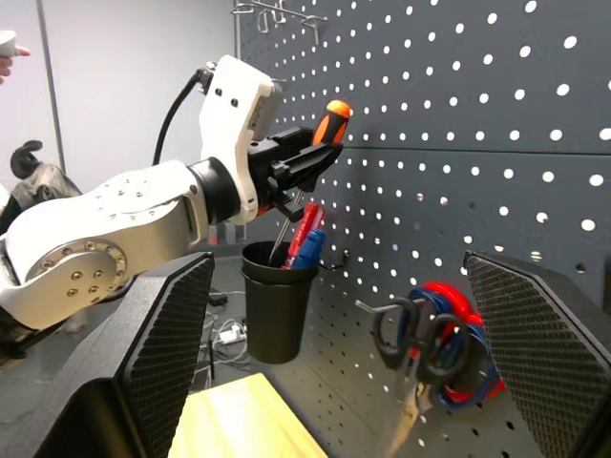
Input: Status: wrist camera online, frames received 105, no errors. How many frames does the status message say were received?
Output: The status message says 105 frames were received.
Input: Pixel (133, 361) is how far from the camera? A rough figure will do.
Output: 6 centimeters.
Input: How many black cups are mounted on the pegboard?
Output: Just one.
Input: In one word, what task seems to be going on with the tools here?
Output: Organizing
Input: What is the Euclidean distance between the blue screwdriver near (307, 239) and pixel (292, 178)? A rough figure will do.
Output: 11 centimeters.
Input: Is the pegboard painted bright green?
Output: No, the pegboard is dark grey.
